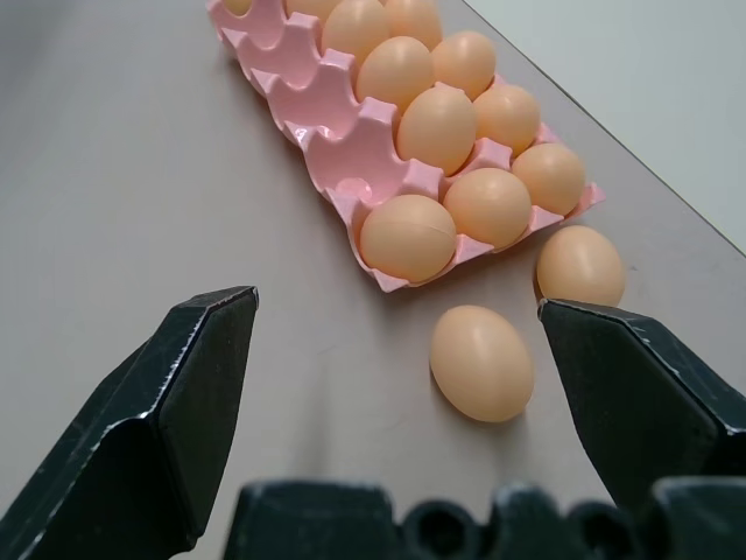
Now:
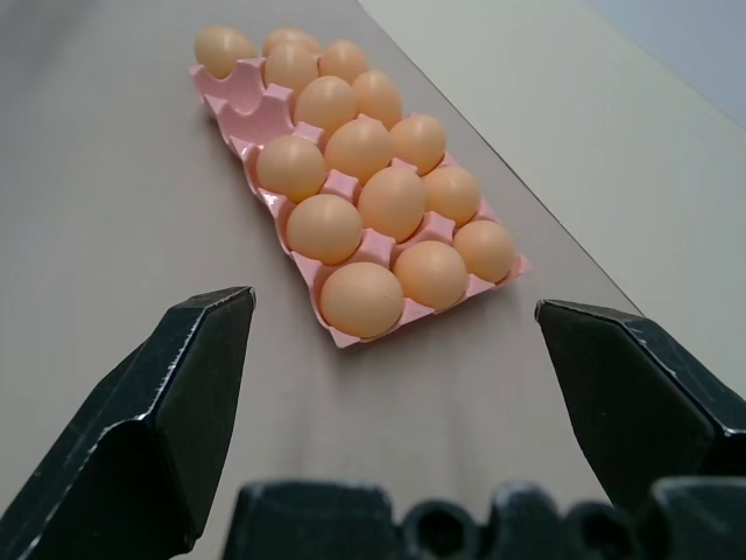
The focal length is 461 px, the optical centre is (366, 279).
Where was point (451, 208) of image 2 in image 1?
[507, 131]
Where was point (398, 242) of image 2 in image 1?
[446, 174]
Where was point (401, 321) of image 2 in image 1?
[455, 260]
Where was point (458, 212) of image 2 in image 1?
[515, 137]
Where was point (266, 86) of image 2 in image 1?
[288, 16]
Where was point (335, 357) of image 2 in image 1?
[381, 301]
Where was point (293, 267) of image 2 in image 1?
[328, 206]
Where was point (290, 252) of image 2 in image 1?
[324, 189]
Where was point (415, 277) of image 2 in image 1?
[469, 209]
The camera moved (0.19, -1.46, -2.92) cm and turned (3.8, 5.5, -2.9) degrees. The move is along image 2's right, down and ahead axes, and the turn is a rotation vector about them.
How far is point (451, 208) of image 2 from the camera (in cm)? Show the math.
Match in image 1: (507, 131)
Lens distortion: small
With the camera's turn undone = (507, 131) rotated by (-3.8, -5.5, 2.9) degrees = (464, 173)
Disparity in y = 173 - 208 = -35 px
Pixels from centre = 173 - 279 = -106 px
Depth = (focal length * move down - pixels from centre * move ahead) / disparity = (461 * (-1.46) - (-106) * (-2.92)) / (-35) = (-673.06 - 309.52) / (-35) = -982.58 / (-35) = 28.1 cm
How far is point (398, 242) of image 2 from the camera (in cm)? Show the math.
Match in image 1: (446, 174)
Lens distortion: small
With the camera's turn undone = (446, 174) rotated by (-3.8, -5.5, 2.9) degrees = (405, 210)
Disparity in y = 210 - 242 = -32 px
Pixels from centre = 210 - 279 = -69 px
Depth = (focal length * move down - pixels from centre * move ahead) / disparity = (461 * (-1.46) - (-69) * (-2.92)) / (-32) = (-673.06 - 201.48) / (-32) = -874.54 / (-32) = 27.3 cm
